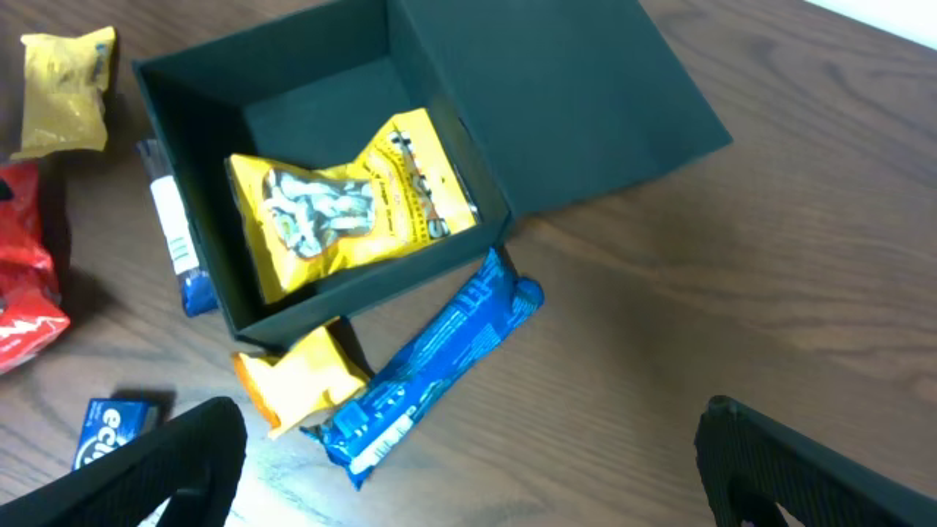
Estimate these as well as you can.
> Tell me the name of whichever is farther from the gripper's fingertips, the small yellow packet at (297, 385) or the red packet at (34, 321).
red packet
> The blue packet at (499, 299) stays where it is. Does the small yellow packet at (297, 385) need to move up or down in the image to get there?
up
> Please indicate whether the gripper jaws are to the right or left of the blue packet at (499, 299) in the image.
left
